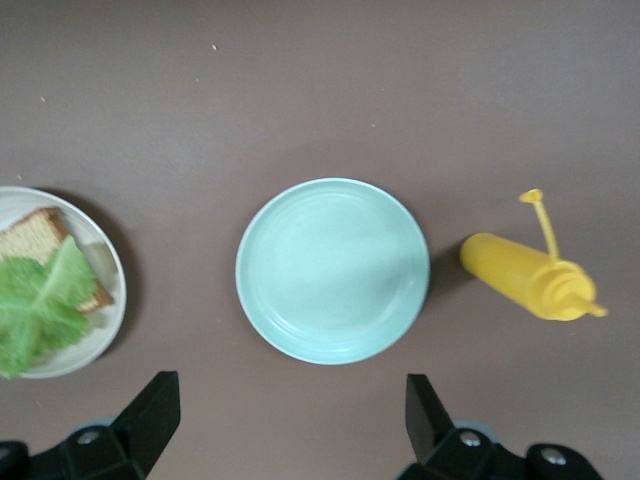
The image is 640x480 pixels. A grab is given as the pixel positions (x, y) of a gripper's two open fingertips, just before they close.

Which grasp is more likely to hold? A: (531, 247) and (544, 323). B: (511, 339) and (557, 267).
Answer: A

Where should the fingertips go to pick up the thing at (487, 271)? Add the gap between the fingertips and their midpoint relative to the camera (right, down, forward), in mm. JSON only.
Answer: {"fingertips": [[522, 322], [567, 246]], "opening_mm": 69, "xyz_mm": [177, 34, 306]}

